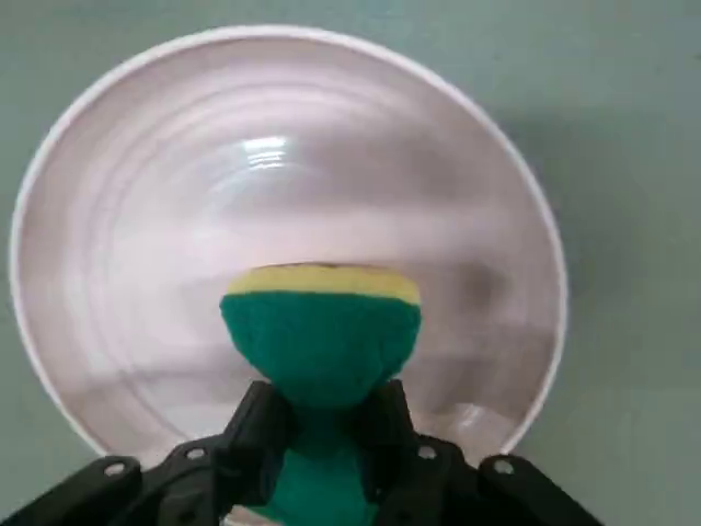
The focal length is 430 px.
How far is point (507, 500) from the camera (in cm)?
8.8
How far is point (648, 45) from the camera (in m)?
0.14
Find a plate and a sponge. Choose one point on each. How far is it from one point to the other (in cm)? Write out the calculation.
Plate: at (234, 150), depth ≈ 15.1 cm
Sponge: at (330, 331), depth ≈ 13.0 cm
Gap in the image plane ≈ 7.1 cm
Depth gap = 15.1 − 13.0 = 2.1 cm
Total distance = √(gap in the image plane² + depth gap²) = √(7.1² + 2.1²) = 7.4 cm
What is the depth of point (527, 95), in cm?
14.4
